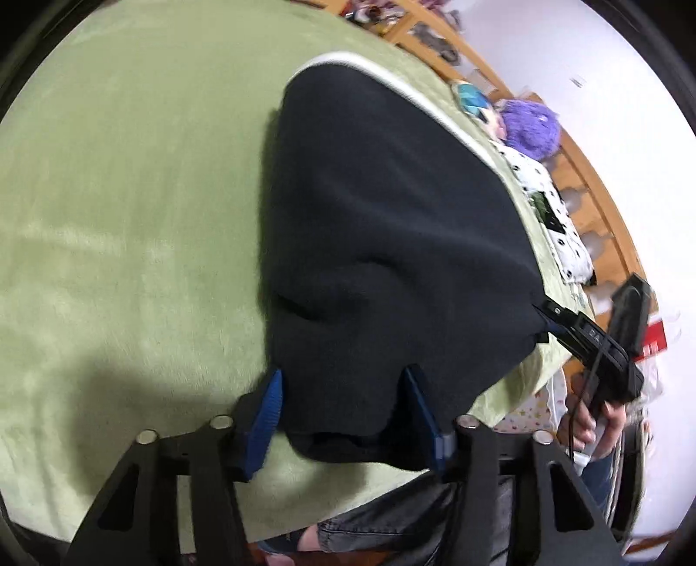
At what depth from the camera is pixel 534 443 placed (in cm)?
6.1

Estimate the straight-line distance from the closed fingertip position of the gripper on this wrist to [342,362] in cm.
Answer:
2.4

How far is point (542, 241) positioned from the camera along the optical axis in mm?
643

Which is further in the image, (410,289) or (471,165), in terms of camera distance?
(471,165)

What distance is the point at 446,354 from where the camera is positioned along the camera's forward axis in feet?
0.464

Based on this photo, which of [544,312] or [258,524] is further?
[544,312]

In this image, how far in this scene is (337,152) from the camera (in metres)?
0.130

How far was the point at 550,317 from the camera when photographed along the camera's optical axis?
221mm

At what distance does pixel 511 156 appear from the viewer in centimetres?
83.6

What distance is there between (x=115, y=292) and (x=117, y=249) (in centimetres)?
2.3

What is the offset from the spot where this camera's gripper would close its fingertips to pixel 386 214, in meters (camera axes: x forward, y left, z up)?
(0.000, -0.021, 0.080)

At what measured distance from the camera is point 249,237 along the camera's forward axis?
5.43 inches

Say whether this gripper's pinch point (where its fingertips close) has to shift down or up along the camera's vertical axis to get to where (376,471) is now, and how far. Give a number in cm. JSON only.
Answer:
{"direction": "down", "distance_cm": 6.4}

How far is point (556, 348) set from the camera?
412 millimetres

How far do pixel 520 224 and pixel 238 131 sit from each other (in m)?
0.309

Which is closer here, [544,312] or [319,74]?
[319,74]

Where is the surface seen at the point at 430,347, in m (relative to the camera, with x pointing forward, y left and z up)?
(0.134, -0.045, -0.023)

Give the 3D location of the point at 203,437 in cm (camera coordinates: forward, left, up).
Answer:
(6.8, 4.4, -4.2)

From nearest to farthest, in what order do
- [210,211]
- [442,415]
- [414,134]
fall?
[442,415], [210,211], [414,134]

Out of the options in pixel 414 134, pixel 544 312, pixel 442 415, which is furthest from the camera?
pixel 544 312

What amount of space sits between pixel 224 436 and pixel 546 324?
28.6 centimetres

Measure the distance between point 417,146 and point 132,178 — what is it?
197 mm

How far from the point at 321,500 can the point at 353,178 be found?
17.0cm

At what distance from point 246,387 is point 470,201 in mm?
218

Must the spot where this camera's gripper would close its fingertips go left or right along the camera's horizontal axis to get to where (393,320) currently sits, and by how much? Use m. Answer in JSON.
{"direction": "right", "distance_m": 0.022}

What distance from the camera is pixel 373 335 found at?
11.4 centimetres

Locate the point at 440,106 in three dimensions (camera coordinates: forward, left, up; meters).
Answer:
(0.557, -0.262, 0.538)
